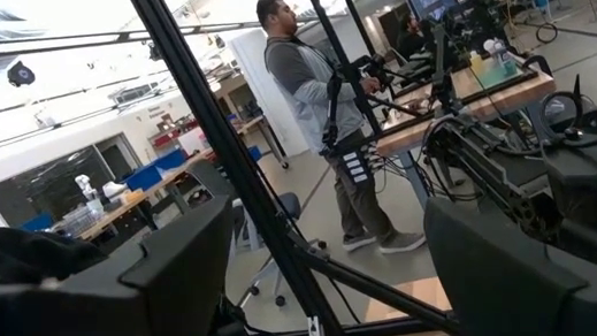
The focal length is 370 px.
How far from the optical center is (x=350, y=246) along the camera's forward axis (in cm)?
274.9

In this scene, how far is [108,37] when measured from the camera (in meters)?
3.65

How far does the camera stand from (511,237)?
7.9cm

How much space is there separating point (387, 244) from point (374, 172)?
2.542 ft

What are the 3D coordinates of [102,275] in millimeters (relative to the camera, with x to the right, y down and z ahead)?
(-33, 18, 63)

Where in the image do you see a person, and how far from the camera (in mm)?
(308, 91), 2159 mm

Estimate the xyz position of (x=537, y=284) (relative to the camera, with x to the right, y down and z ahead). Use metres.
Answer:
(0.041, 0.020, 0.065)

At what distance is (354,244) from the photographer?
270.9 cm

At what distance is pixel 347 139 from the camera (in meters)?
2.08

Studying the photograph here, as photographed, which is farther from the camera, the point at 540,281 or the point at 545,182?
the point at 545,182

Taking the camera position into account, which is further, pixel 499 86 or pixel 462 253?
pixel 499 86

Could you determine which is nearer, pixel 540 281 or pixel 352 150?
pixel 540 281

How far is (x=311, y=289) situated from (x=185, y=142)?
487.1 cm

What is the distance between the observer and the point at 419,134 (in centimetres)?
171.4

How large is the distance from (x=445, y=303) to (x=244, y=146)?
17.26 inches

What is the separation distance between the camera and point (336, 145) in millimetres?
2050

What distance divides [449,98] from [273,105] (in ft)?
13.36

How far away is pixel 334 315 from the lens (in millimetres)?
639
